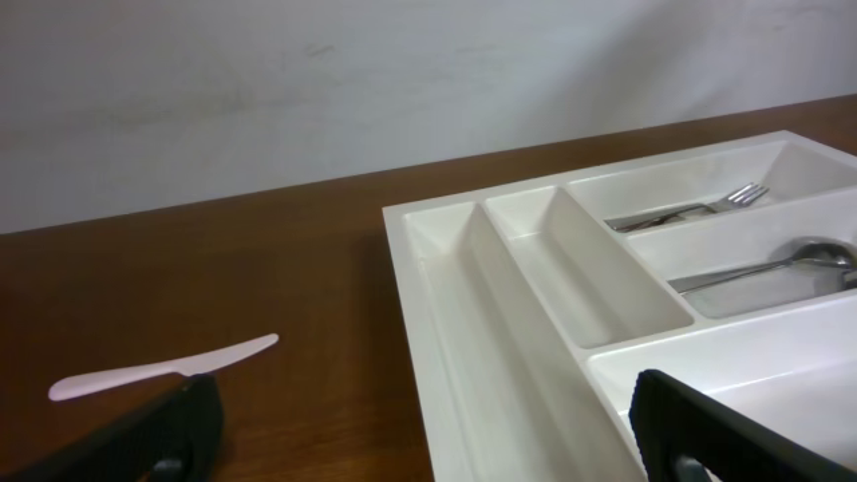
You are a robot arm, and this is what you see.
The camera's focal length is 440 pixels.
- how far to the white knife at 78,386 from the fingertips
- 37 cm
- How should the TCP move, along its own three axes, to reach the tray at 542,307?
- 7 cm right, 9 cm down and 16 cm forward
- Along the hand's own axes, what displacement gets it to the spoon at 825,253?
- 32 cm right, 9 cm down and 24 cm forward
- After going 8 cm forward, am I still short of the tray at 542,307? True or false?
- True
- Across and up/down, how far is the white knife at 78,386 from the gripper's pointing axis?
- 28 cm left and 18 cm down
